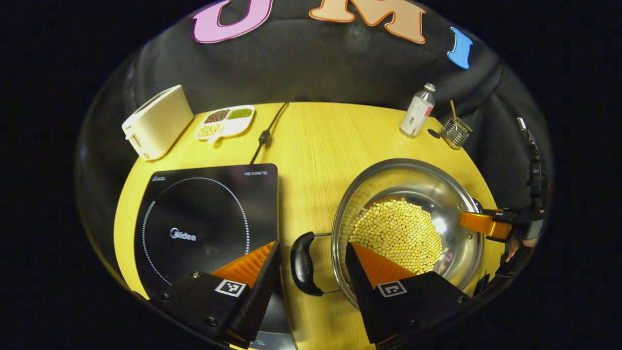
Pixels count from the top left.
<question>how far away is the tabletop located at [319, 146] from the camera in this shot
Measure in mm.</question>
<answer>About 321 mm.</answer>
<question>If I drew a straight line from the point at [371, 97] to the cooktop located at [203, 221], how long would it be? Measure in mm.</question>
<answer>About 552 mm.</answer>
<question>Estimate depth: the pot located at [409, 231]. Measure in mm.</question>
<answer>About 191 mm.</answer>
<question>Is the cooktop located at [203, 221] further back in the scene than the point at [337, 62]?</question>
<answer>No.</answer>
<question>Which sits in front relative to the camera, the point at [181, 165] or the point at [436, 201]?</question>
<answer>The point at [436, 201].</answer>
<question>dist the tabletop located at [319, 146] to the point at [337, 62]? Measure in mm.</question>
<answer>About 290 mm.</answer>
